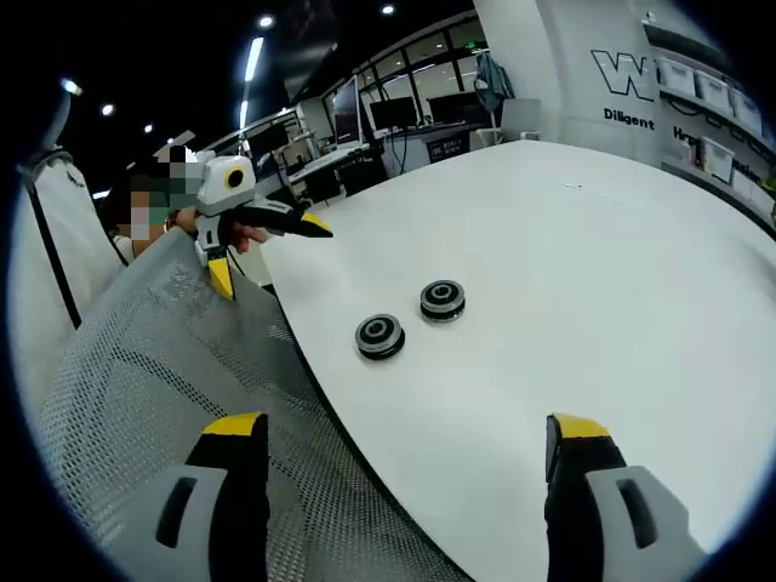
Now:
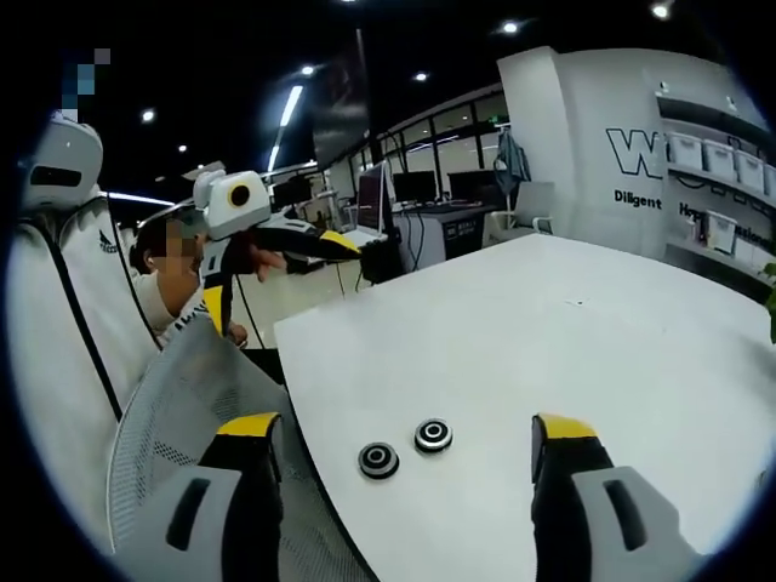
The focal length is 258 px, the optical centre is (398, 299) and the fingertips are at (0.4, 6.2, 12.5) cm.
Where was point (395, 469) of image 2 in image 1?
[400, 344]
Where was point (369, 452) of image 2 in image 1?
[367, 326]
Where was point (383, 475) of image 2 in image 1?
[386, 353]
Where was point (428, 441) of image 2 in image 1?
[436, 304]
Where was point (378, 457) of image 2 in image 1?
[379, 330]
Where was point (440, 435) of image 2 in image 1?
[450, 296]
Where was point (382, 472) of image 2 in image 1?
[384, 347]
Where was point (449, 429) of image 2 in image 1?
[459, 290]
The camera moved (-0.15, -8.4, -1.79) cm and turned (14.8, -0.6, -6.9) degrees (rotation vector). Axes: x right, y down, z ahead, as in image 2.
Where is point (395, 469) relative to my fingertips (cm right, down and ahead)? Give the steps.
Match in image 1: (400, 344)
Lens distortion: too large to triangulate
Depth ≈ 23.3 cm
Right of the camera ≈ -0.3 cm
Down from the camera ≈ 18.3 cm
From the fingertips = (right, down, depth) - fingertips = (-0.3, 18.3, 23.3) - (0.4, 6.2, 12.5) = (-0.7, 12.1, 10.8) cm
Would the fingertips close on that exact spot? no
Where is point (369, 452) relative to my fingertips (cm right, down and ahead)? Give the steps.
Match in image 1: (367, 326)
Lens distortion: too large to triangulate
Depth ≈ 24.5 cm
Right of the camera ≈ -3.3 cm
Down from the camera ≈ 16.8 cm
From the fingertips = (right, down, depth) - fingertips = (-3.3, 16.8, 24.5) - (0.4, 6.2, 12.5) = (-3.7, 10.6, 12.0) cm
Would the fingertips close on that exact spot? no
